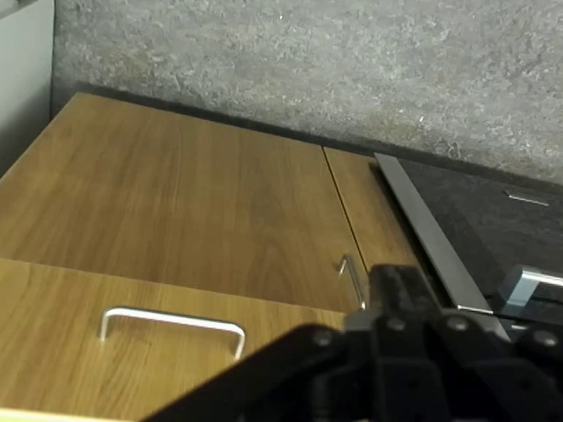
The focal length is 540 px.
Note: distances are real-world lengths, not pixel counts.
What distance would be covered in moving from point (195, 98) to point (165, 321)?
0.773m

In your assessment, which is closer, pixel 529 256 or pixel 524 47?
pixel 529 256

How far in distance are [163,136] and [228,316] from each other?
515 millimetres

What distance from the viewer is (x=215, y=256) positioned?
62.0cm

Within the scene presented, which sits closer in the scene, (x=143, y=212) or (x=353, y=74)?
(x=143, y=212)

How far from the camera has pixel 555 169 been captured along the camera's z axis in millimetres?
1193

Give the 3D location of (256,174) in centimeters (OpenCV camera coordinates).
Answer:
(-3.9, -5.7, 85.2)

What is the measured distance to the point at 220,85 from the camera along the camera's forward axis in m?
1.087

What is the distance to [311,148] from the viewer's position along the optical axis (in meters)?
1.015

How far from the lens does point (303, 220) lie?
2.449 feet

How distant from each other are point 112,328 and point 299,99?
2.569 ft

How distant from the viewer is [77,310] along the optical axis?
41.9cm

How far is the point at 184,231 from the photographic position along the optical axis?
0.653 m

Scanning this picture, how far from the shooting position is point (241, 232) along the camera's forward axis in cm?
68.0

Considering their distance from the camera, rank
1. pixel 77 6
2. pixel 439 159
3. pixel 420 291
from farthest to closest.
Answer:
1. pixel 439 159
2. pixel 77 6
3. pixel 420 291

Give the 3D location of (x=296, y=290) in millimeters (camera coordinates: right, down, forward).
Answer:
(17, 89, 597)

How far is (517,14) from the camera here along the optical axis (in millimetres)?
1032

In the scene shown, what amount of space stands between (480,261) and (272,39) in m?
0.593

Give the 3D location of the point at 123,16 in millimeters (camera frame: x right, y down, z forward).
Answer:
(-295, -363, 1022)

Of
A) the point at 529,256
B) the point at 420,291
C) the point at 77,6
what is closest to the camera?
the point at 420,291

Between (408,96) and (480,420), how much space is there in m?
1.069

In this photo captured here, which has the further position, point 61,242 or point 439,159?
point 439,159

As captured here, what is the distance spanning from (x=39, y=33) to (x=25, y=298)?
69.6cm
